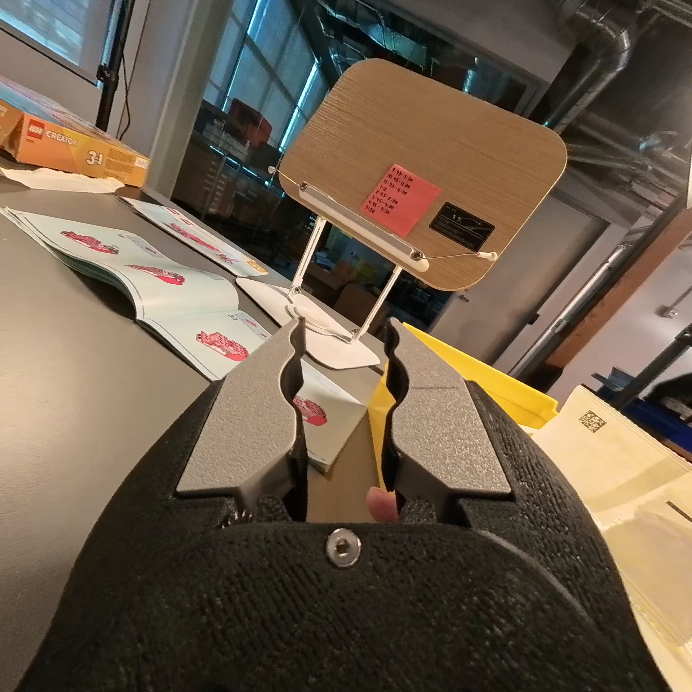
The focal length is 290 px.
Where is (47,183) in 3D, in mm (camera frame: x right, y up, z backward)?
(-370, 201, -360)

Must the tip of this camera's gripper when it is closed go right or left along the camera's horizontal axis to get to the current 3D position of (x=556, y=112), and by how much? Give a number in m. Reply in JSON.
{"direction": "right", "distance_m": 1.759}

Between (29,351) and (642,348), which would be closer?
(29,351)

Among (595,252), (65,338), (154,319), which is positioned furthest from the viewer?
(595,252)

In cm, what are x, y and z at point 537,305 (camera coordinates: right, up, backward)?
(240.6, 50.5, -364.6)

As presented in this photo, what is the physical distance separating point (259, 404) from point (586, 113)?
12.300 ft

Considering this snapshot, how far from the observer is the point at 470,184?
37.0 cm

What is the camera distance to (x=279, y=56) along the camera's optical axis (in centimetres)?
399.2

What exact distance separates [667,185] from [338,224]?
359.9 cm

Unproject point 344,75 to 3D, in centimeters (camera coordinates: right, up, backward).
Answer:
(-0.2, 40.2, -43.2)

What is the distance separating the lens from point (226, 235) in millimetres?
3687

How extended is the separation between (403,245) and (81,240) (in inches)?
13.71

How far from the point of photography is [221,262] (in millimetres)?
462

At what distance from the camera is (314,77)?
474.1 cm

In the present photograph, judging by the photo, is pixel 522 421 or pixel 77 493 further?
pixel 522 421

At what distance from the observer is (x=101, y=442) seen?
0.146 m

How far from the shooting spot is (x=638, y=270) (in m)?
2.200

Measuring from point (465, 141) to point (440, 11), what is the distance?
2.913 m

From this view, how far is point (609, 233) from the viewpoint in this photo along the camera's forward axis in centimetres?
324.0

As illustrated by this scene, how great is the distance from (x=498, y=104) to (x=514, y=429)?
4490mm

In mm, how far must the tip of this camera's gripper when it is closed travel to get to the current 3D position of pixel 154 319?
188

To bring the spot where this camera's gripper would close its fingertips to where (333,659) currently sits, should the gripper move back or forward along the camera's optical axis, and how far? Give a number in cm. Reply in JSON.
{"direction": "back", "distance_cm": 11.4}

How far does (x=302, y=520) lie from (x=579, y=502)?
146mm

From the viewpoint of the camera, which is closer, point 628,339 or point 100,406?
point 100,406

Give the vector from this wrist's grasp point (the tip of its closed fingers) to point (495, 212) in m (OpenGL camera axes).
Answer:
(0.185, 0.152, -0.206)

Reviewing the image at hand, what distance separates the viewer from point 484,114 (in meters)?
0.376

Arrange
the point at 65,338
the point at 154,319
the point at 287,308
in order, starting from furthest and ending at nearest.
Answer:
the point at 287,308 > the point at 154,319 > the point at 65,338
